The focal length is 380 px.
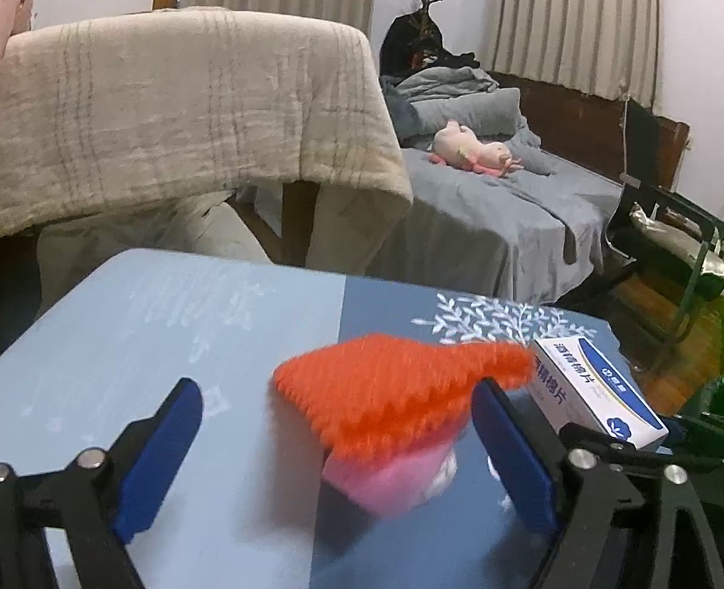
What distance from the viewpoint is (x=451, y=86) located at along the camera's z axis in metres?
1.534

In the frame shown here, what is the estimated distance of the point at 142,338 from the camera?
0.262 metres

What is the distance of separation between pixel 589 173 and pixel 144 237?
2534mm

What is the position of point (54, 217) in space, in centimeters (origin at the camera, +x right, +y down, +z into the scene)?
(-41.9, -10.4, 37.6)

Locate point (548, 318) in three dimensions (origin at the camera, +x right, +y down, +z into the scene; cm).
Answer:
(20.1, 2.6, 36.6)

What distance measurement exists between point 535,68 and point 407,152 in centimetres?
199.0

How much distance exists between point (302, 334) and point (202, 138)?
1.108 ft

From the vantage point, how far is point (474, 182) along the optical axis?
1.006 meters

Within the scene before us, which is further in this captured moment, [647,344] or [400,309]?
[647,344]

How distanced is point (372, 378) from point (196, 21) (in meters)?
0.496

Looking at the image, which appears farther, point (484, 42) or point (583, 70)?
point (484, 42)

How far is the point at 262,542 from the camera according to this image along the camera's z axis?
0.153 m

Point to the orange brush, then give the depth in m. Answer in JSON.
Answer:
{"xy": [389, 392], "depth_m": 0.143}

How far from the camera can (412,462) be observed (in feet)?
0.464

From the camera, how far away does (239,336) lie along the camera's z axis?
0.934ft

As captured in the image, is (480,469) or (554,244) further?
(554,244)

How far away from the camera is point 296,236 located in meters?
0.699

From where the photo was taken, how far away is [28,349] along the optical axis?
217 mm
